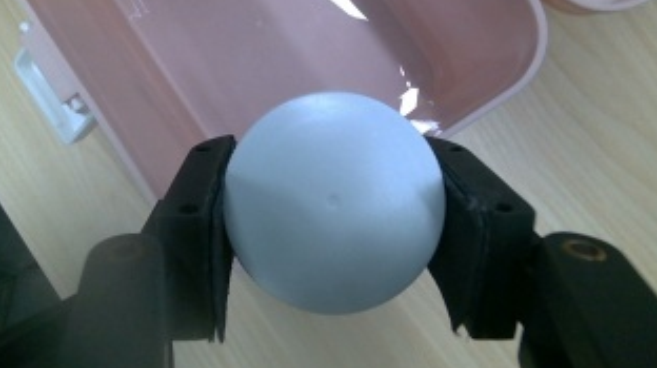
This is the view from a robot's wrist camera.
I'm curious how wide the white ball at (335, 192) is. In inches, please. 1.6 inches.
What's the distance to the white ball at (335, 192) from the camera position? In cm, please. 8.3 centimetres.
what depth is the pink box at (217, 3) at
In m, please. 0.296 metres.
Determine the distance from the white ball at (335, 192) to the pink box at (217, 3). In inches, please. 9.5 inches.
